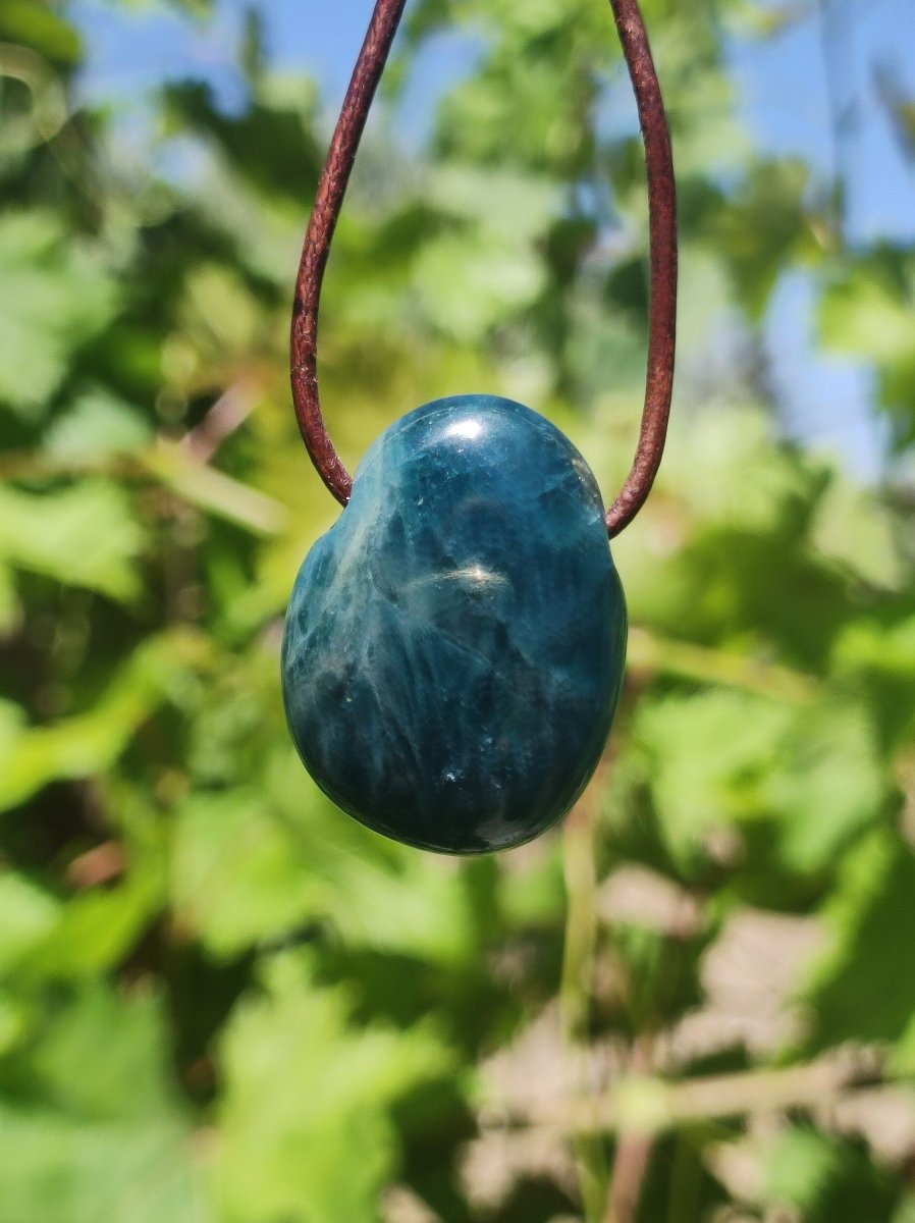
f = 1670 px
Teleop here, how wide is the blue gemstone pendant located at (459, 630) so I can set the jaws (cm)?
2 cm

i need the depth for the blue gemstone pendant located at (459, 630)
Give it in cm.
9 cm

